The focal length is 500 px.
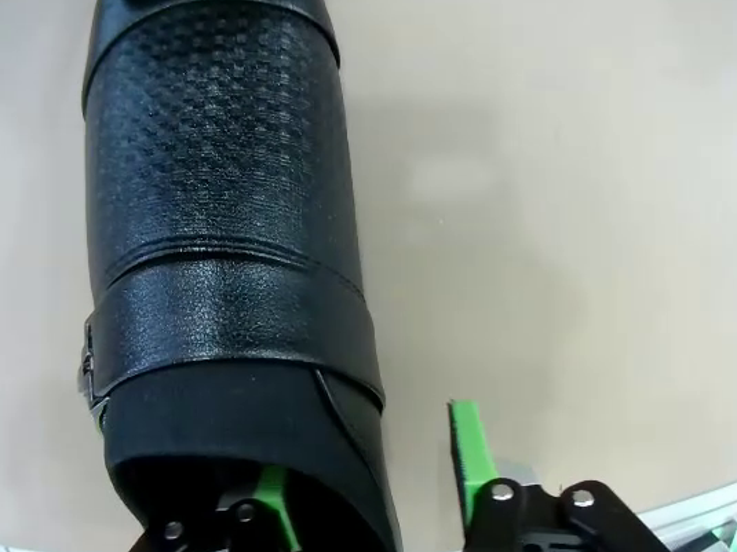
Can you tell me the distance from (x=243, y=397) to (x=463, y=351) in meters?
0.115

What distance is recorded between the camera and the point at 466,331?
7.39 inches

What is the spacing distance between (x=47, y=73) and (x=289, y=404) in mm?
164

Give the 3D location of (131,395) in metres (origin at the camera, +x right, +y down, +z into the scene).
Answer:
(-0.047, 0.023, 0.089)

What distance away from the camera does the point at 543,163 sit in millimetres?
175

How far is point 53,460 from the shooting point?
193mm

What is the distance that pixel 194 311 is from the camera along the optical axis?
96mm

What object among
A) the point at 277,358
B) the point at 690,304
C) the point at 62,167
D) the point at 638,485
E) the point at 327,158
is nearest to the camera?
the point at 277,358

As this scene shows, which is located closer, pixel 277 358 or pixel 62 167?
pixel 277 358

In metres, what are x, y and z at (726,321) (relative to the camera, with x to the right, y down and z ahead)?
(0.170, 0.020, 0.194)

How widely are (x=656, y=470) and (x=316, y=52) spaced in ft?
0.787

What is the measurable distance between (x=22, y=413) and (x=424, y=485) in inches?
7.42

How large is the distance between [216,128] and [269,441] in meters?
0.071

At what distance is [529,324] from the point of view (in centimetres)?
18.8

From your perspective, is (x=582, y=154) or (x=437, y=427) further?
(x=437, y=427)

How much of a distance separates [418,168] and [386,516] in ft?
0.385

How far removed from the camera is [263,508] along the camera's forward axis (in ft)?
0.317

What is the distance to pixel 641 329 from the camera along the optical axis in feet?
0.629

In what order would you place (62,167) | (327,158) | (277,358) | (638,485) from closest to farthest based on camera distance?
1. (277,358)
2. (327,158)
3. (62,167)
4. (638,485)

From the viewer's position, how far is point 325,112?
0.127 m

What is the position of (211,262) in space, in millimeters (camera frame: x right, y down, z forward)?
(-33, -3, 101)

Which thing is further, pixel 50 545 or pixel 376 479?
pixel 50 545

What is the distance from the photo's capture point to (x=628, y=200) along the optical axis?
0.179 meters
